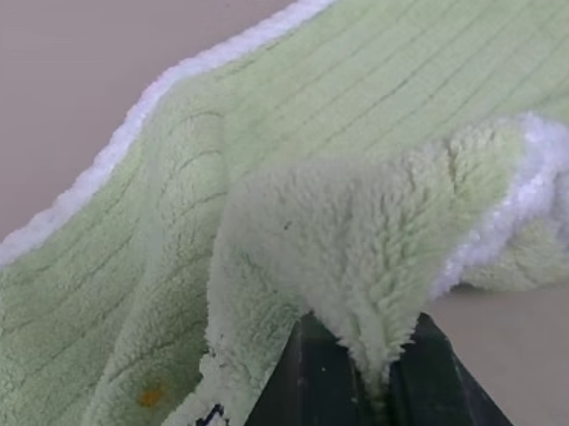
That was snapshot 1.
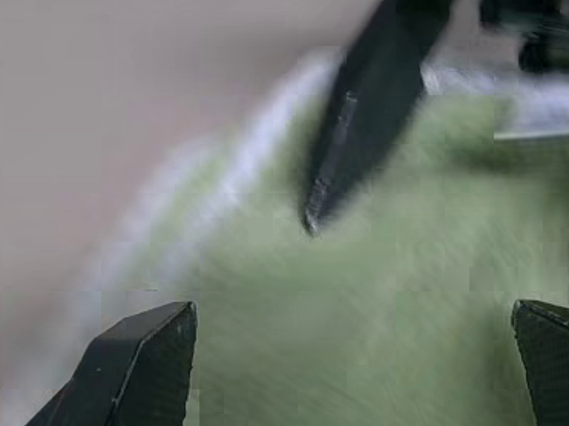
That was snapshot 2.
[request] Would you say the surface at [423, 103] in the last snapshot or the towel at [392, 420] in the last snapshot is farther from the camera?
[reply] surface at [423, 103] in the last snapshot
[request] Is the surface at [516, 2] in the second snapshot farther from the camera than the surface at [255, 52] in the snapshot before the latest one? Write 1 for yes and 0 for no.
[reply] 0
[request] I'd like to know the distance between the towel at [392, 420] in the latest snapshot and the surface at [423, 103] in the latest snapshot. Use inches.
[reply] 3.6
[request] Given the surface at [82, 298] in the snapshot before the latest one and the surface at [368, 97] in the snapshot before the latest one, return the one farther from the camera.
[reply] surface at [368, 97] in the snapshot before the latest one
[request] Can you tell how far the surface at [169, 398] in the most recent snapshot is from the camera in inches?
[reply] 3.4
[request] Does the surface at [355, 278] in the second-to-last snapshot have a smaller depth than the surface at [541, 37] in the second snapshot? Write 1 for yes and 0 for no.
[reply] 1
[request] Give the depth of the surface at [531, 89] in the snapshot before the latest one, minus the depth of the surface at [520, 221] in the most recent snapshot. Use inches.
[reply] 1.5
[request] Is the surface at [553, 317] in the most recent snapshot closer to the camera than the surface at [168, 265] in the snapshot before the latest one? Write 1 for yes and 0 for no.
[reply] 1
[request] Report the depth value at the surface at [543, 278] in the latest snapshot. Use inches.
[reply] 5.1
